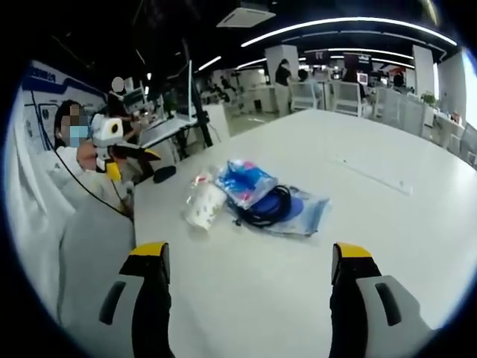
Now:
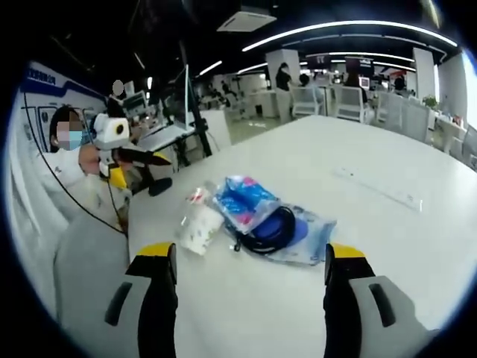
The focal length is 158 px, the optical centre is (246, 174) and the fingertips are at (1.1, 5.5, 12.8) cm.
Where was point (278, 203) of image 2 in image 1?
[275, 182]
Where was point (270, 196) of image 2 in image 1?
[269, 177]
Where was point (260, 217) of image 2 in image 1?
[259, 194]
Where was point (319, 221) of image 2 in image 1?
[313, 199]
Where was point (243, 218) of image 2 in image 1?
[244, 195]
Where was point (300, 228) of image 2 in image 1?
[296, 205]
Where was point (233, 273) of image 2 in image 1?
[234, 245]
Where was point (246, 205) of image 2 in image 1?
[246, 184]
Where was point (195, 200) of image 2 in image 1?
[200, 181]
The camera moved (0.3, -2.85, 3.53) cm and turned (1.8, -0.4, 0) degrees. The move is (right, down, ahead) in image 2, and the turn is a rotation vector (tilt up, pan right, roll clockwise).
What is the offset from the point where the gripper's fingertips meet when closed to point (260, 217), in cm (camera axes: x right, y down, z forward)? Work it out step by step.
Same point in image 1: (259, 194)
Lens distortion: too large to triangulate
Estimated depth: about 27.4 cm
Right of the camera: about 2.6 cm
Down from the camera: about 7.7 cm
Offset = (right, down, depth) - fingertips = (2.6, 7.7, 27.4) - (1.1, 5.5, 12.8) = (1.5, 2.2, 14.6) cm
Between the fingers? no
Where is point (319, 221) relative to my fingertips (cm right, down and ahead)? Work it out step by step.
Same point in image 1: (313, 199)
Lens distortion: too large to triangulate
Estimated depth: about 27.1 cm
Right of the camera: about 14.0 cm
Down from the camera: about 9.0 cm
Offset = (right, down, depth) - fingertips = (14.0, 9.0, 27.1) - (1.1, 5.5, 12.8) = (12.9, 3.5, 14.3) cm
Between the fingers? no
